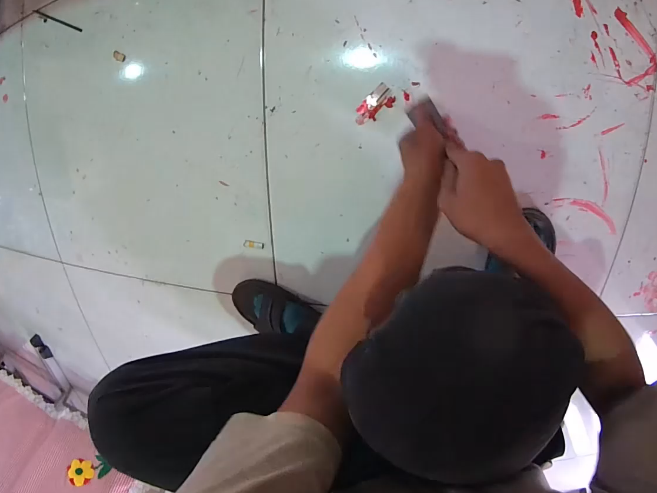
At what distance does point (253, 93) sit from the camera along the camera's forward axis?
48.2cm

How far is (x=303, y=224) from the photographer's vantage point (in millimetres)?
571

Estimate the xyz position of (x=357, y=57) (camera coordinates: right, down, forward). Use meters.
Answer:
(0.035, -0.249, 0.431)

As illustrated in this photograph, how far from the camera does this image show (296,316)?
2.004ft

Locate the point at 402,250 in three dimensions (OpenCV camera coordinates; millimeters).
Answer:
(76, 4, 367)

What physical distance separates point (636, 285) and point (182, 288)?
2.998 feet

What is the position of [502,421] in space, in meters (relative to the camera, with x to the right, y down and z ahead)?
(0.133, 0.140, 0.235)

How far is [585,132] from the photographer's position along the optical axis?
16.26 inches

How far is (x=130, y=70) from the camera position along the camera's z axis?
1.599 feet

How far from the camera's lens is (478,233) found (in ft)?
1.029

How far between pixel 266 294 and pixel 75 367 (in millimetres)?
1131

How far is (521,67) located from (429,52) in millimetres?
131

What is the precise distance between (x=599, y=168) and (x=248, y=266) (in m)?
0.609

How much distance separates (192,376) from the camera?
37.2 centimetres

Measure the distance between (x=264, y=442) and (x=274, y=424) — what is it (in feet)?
0.068

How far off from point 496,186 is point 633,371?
0.744 ft

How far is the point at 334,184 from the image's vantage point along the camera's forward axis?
528 mm

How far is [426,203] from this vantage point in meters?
0.373
